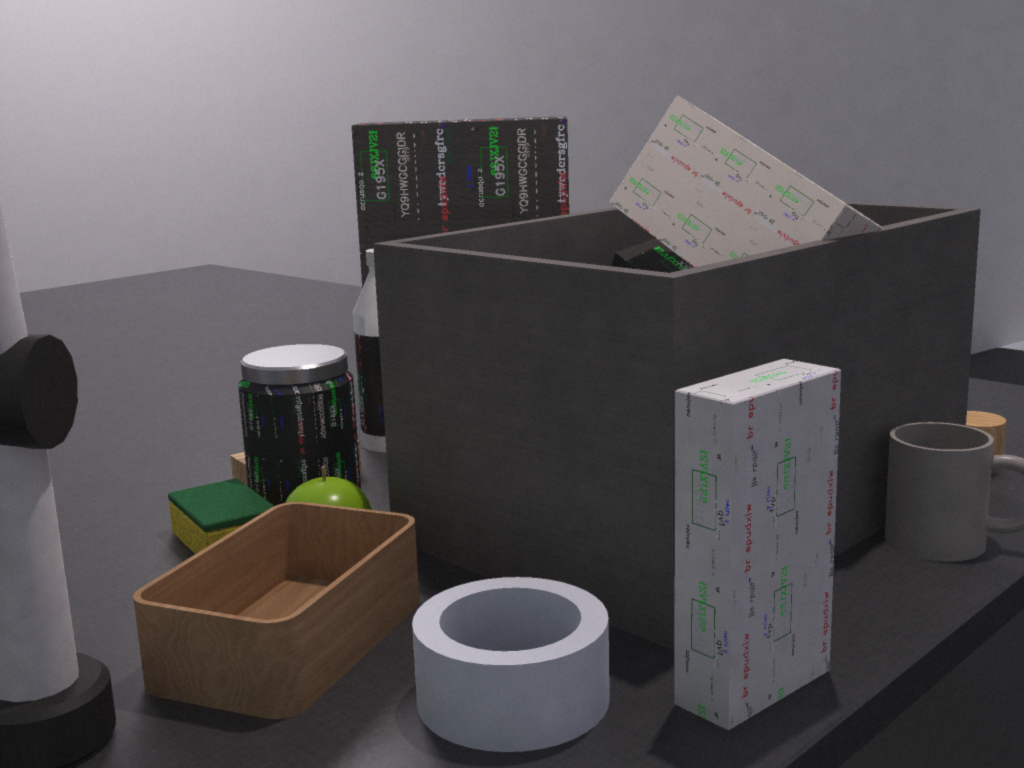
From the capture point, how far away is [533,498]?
0.739 m

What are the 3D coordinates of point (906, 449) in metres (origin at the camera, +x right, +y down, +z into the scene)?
(0.267, 0.044, 0.786)

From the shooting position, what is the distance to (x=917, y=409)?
858 mm

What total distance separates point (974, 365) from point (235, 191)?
331.6 cm

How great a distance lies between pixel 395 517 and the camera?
2.468ft

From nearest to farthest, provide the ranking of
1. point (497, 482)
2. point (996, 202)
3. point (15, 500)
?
point (15, 500)
point (497, 482)
point (996, 202)

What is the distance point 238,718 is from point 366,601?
0.101m

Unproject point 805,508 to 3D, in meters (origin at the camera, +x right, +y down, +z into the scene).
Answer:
(0.153, 0.065, 0.605)

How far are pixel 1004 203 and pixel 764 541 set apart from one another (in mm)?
4988

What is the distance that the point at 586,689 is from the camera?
0.591m

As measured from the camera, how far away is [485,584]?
0.662m

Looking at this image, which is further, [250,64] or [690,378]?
[250,64]

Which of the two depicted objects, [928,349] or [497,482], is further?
[928,349]

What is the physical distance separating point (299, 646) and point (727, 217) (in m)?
0.400

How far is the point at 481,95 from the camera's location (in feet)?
11.267

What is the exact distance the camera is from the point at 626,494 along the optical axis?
0.681 m

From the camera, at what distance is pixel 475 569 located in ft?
2.611
